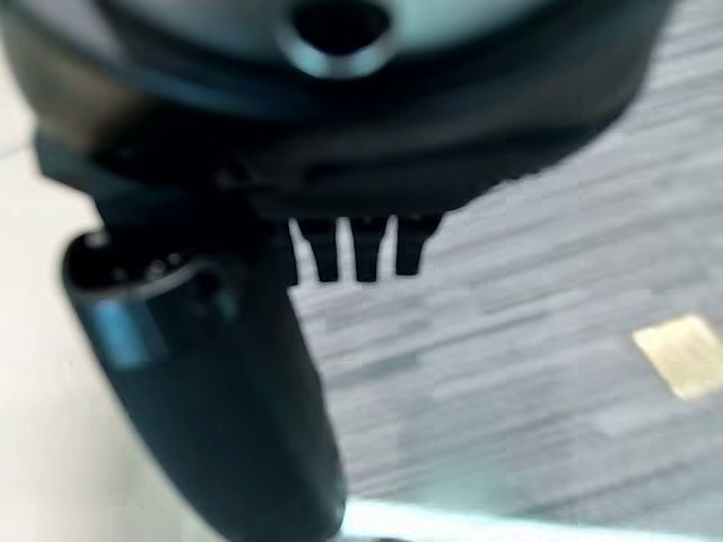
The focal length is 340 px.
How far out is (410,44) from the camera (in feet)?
0.142

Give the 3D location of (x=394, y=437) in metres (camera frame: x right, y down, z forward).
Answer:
(0.062, 0.279, 0.620)

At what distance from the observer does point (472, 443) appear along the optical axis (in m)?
0.584

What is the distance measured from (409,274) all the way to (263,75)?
10.5 centimetres

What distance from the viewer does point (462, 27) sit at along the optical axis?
0.139 feet

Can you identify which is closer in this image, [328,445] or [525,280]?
[328,445]

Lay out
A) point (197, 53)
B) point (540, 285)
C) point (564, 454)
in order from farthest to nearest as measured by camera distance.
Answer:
point (540, 285) > point (564, 454) > point (197, 53)

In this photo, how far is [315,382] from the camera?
10.0cm

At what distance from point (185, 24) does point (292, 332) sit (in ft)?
0.209

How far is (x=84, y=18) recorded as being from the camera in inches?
1.60

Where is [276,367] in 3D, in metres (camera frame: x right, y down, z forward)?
(-0.020, 0.020, 0.080)

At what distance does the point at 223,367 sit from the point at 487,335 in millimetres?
663

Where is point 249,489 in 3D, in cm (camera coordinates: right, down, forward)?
(-2.9, 5.3, 8.8)

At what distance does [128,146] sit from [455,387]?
2.153 ft

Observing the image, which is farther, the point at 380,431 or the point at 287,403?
the point at 380,431

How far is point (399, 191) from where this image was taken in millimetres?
64

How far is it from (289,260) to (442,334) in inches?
24.16

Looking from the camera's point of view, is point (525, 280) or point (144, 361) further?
point (525, 280)

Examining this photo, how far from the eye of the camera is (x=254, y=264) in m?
0.072

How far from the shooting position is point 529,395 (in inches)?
23.40

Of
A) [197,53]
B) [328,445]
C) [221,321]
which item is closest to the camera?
[197,53]

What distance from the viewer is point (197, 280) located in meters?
0.062
